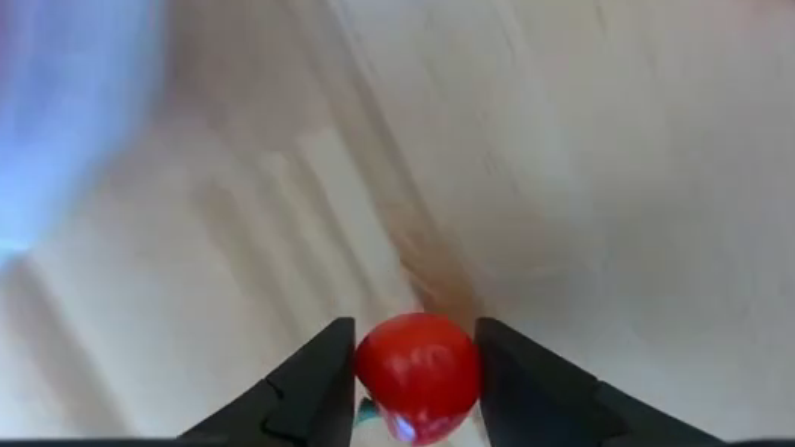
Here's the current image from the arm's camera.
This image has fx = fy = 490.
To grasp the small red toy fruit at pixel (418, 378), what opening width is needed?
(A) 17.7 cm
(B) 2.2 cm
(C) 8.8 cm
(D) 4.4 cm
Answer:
B
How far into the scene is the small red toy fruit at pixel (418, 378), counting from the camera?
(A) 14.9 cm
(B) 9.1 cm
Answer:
B
